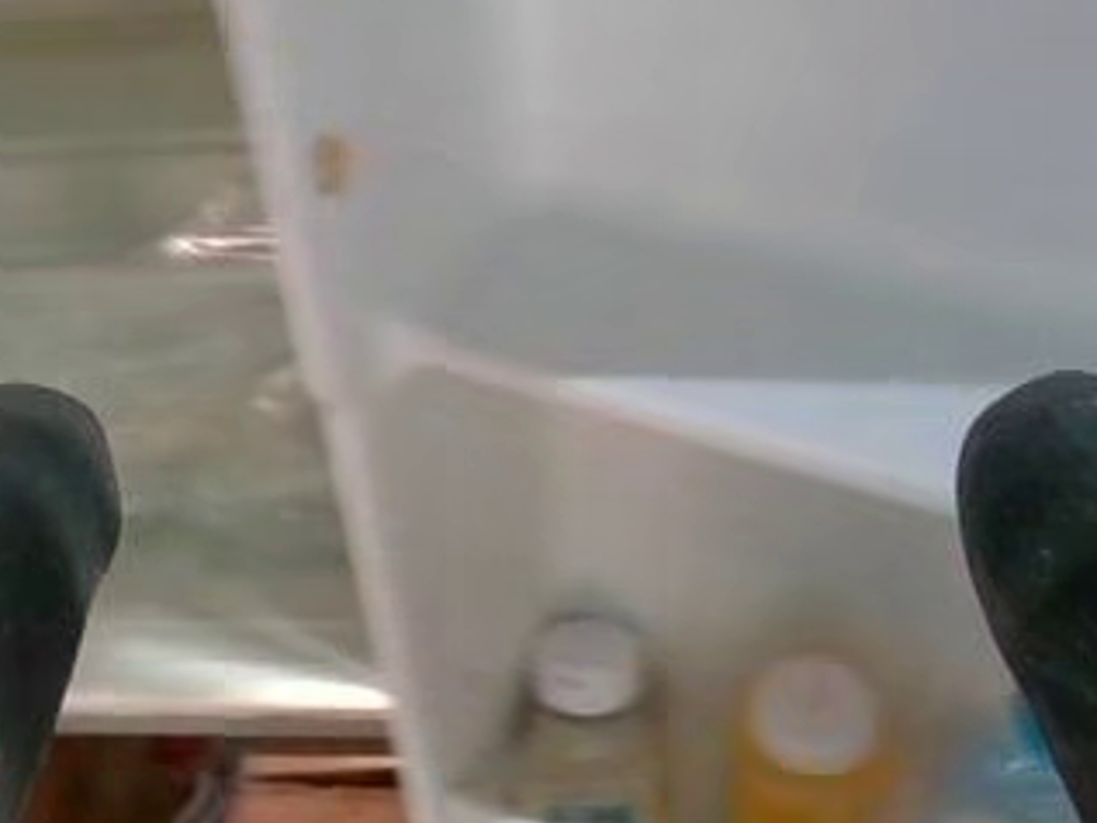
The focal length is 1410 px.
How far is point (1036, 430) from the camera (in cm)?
9.2
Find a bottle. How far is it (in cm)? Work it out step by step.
Location: (811, 783)
Opposite edges: (734, 784), (889, 792)
Span in pixels = √((889 − 734)² + (792 − 784)²) = 155 px
Real span ≈ 5.2 cm
Depth = focal length × real span ÷ span in pixels = 1410 × 5.2 ÷ 155 = 47.3 cm
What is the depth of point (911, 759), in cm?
46.7
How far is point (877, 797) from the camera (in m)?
0.462
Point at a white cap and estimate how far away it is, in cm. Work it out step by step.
Location: (590, 669)
Opposite edges: (531, 667), (641, 667)
Span in pixels = 641 − 531 = 110 px
Real span ≈ 4.0 cm
Depth = focal length × real span ÷ span in pixels = 1410 × 4.0 ÷ 110 = 51.3 cm
